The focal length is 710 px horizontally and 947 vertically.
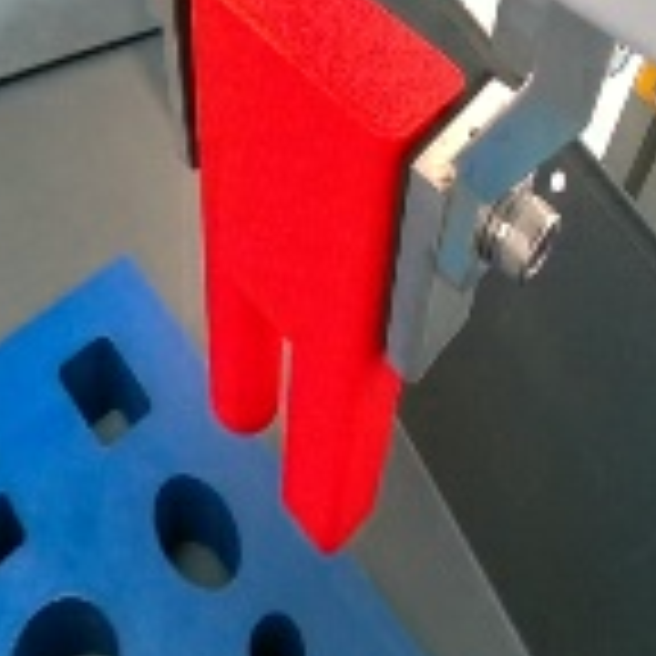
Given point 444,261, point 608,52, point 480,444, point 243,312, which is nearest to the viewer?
point 608,52

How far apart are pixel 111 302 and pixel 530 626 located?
235 mm

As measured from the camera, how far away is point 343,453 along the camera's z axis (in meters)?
0.155

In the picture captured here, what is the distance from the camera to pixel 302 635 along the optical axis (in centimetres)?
28.2

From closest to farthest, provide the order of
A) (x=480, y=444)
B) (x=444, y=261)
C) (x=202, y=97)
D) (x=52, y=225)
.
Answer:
(x=444, y=261), (x=202, y=97), (x=480, y=444), (x=52, y=225)

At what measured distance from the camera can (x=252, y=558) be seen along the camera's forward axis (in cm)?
29.5

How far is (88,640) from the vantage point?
0.300 meters

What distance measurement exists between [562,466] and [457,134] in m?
0.236

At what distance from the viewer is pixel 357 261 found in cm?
12.1

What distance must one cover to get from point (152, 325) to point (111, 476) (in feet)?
0.213

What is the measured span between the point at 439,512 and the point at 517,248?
0.276 meters

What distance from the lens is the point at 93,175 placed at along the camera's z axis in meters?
0.459

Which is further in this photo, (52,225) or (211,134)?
(52,225)

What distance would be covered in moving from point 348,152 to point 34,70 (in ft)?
1.502

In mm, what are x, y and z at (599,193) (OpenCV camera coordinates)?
(107, -40, 292)

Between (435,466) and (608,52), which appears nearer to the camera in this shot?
(608,52)

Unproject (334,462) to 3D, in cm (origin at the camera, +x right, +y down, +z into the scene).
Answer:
(0.1, 2.3, 15.9)

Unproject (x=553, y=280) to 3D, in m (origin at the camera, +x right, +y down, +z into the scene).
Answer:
(0.096, -0.015, 0.312)

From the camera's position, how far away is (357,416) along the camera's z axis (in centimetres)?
14.9

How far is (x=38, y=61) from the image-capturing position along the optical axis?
1.631ft

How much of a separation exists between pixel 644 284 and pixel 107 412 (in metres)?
0.259

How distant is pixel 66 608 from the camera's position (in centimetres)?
28.1

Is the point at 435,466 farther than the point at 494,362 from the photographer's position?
Yes
